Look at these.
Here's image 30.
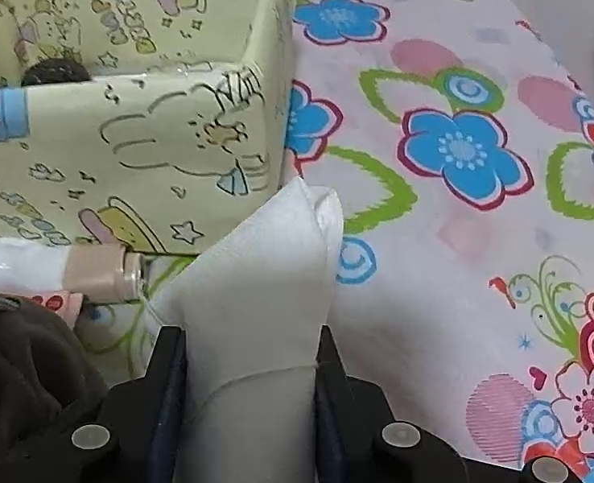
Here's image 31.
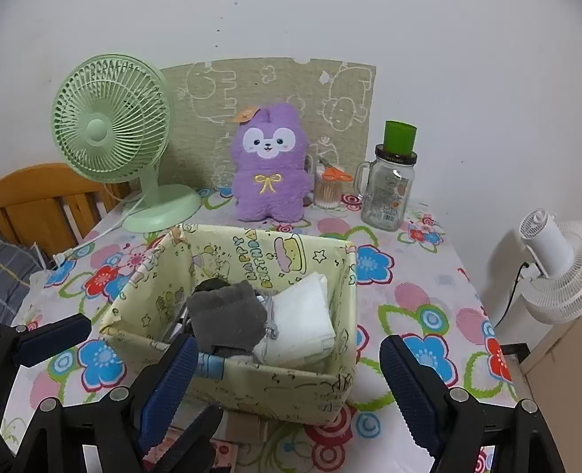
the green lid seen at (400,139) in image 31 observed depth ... 15.2 inches
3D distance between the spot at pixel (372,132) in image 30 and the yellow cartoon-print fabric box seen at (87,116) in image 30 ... 6.8 inches
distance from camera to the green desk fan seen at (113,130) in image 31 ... 12.1 inches
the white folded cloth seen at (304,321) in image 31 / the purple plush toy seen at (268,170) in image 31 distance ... 11.5 inches
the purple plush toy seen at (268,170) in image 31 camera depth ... 17.5 inches
